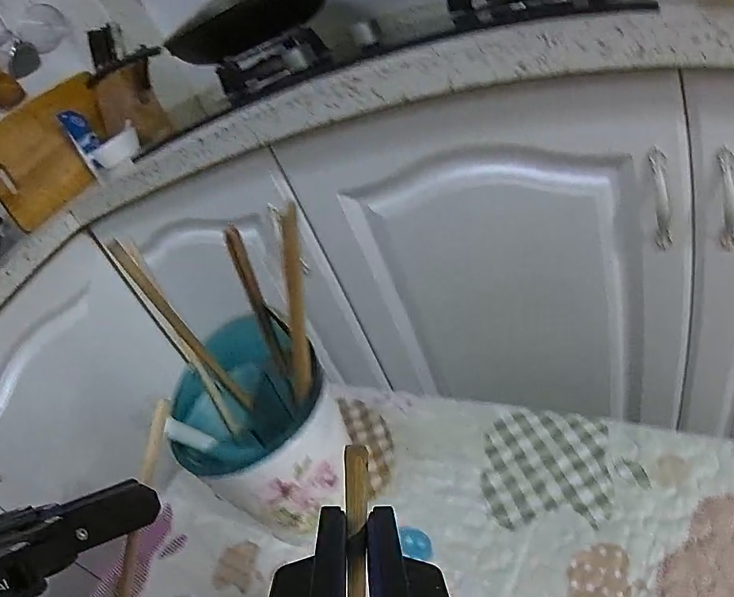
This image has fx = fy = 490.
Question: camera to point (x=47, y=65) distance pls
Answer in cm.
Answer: About 95.8 cm.

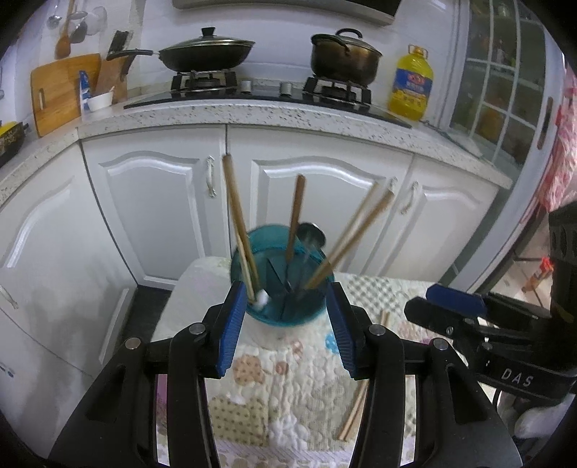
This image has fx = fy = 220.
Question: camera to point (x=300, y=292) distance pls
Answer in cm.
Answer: About 26.6 cm.

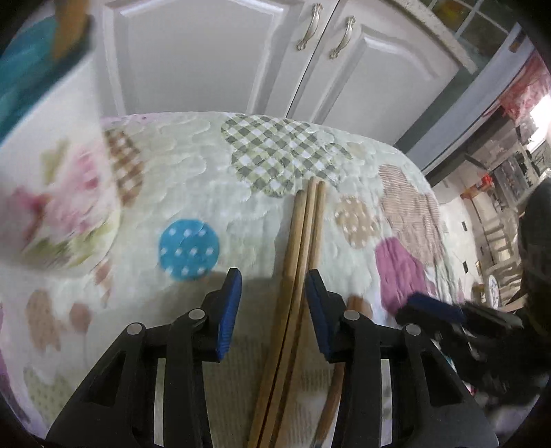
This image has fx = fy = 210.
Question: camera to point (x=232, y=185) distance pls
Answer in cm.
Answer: About 15.7 cm.

